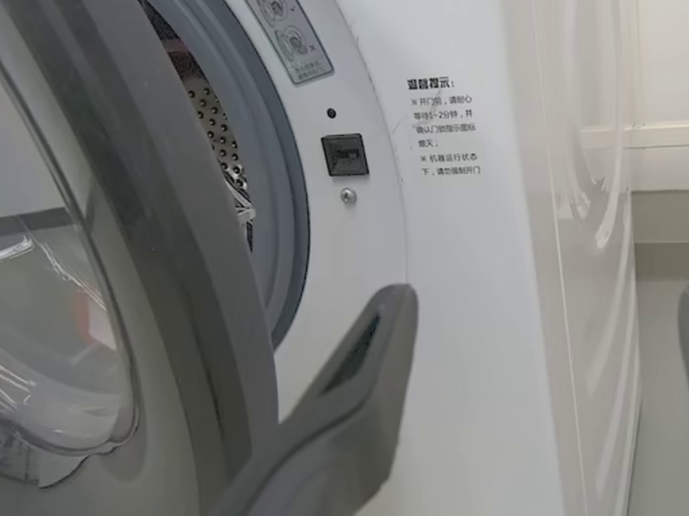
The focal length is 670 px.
Looking through the camera, the point at (608, 198) is about 52.6 centimetres away.
From the camera's viewpoint, the closer of the point at (585, 135) and the point at (376, 231) is the point at (376, 231).
The depth of the point at (318, 190) minus the depth of the point at (171, 140) comes out to 14.5 centimetres.
Relative to the camera, the point at (84, 205) sits at a depth of 23.0 centimetres.
The depth of the point at (258, 315) is 25.7 centimetres.
